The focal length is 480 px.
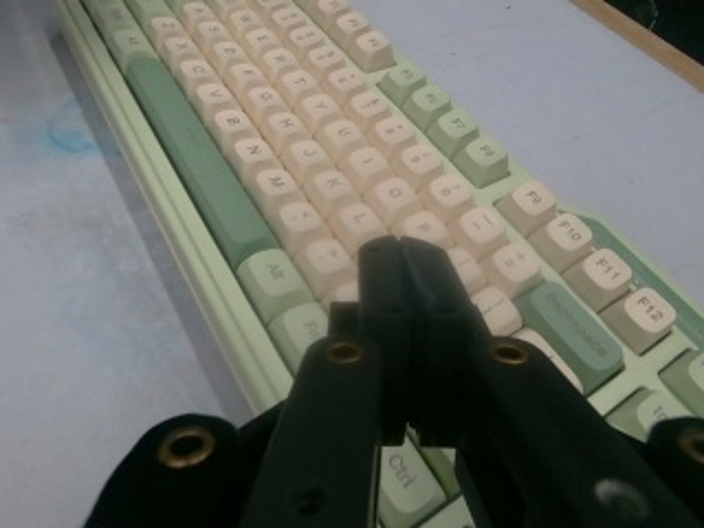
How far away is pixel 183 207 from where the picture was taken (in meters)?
0.174

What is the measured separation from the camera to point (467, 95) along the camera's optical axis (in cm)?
29.1

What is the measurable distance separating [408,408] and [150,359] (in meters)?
0.109

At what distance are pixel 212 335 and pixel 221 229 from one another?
0.122 feet

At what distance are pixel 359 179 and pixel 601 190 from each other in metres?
0.151

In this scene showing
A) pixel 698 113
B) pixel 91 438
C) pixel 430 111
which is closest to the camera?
pixel 91 438

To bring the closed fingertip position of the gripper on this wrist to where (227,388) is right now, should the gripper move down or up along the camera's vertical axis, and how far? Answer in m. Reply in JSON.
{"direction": "down", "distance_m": 0.034}

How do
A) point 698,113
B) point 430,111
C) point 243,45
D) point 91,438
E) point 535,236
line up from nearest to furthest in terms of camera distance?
point 91,438 → point 535,236 → point 430,111 → point 243,45 → point 698,113

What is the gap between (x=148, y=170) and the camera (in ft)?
0.602

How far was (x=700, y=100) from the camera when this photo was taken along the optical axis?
341mm

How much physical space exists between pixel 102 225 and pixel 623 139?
0.292 meters

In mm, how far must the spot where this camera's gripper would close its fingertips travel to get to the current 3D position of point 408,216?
69

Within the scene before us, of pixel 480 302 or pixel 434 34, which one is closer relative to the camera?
pixel 480 302

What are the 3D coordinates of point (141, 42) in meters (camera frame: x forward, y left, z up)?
(0.217, 0.095, 0.100)

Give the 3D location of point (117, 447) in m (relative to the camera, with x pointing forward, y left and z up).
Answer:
(0.142, 0.069, -0.054)

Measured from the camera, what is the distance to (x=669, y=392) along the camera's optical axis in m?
0.150

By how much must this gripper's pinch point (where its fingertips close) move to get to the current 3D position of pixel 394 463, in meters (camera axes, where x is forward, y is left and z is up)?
(0.012, -0.001, -0.045)

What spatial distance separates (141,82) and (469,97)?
0.607 ft

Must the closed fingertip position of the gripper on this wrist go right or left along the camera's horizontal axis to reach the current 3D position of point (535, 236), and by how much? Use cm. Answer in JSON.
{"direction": "right", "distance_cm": 5.8}

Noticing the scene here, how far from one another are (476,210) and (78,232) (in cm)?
15.2

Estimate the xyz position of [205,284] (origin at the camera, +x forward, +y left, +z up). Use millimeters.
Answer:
(159, 48, -7)

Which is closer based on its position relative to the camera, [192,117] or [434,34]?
[192,117]

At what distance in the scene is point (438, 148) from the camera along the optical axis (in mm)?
205

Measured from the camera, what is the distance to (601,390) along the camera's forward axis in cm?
15.0

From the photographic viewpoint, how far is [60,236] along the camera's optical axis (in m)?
0.182

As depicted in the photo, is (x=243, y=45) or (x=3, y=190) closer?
(x=3, y=190)

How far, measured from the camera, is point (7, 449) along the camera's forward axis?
0.137m
